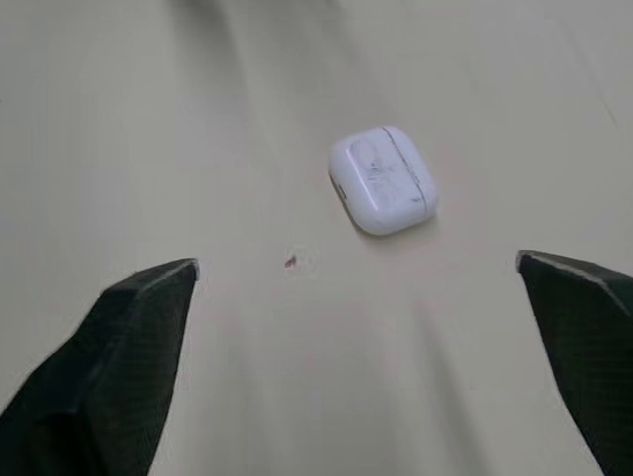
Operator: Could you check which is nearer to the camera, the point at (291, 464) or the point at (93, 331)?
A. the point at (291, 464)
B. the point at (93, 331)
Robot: B
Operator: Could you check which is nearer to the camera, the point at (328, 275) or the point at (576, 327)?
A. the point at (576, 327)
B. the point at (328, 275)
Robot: A
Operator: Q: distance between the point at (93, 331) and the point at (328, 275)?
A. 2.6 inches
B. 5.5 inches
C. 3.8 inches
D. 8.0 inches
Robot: B
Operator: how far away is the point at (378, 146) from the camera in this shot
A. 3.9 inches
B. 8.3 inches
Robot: B
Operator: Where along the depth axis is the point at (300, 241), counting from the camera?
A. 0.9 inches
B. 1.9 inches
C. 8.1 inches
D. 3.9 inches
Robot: C
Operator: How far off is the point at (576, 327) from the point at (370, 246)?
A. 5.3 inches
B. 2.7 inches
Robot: A
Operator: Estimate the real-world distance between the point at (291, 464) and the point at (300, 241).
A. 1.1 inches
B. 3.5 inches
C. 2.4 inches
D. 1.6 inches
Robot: B
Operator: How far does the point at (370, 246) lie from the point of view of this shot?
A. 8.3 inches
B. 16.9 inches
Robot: A
